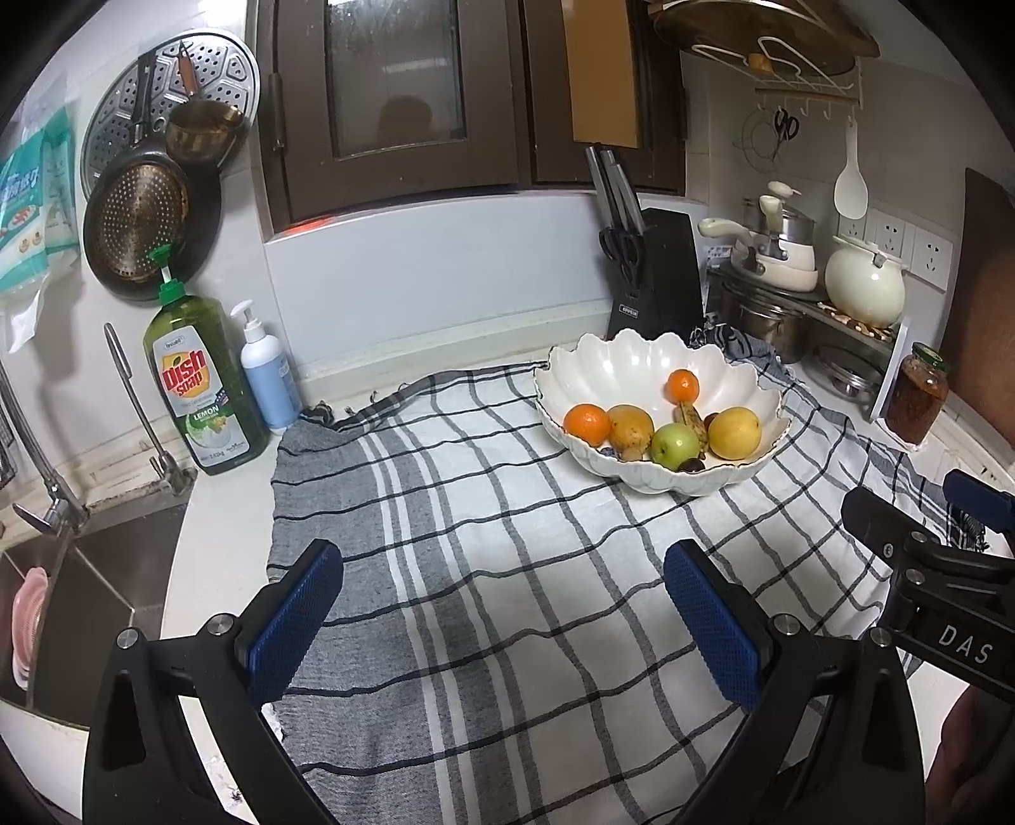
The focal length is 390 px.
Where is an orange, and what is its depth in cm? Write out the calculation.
Pixel: (587, 422)
Endpoints: (568, 411), (609, 434)
Span in pixels = √((609 - 568)² + (434 - 411)²) = 47 px
Actual span ≈ 4.7 cm
Distance = focal length · actual span / span in pixels = 390 · 4.7 / 47 = 39.0 cm
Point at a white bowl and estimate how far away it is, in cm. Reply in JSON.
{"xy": [628, 368], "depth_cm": 49.8}
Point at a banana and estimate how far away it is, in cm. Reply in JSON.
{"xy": [685, 414], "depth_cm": 40.3}
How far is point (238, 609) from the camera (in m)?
0.265
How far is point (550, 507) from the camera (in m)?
0.355
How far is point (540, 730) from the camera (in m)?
0.194
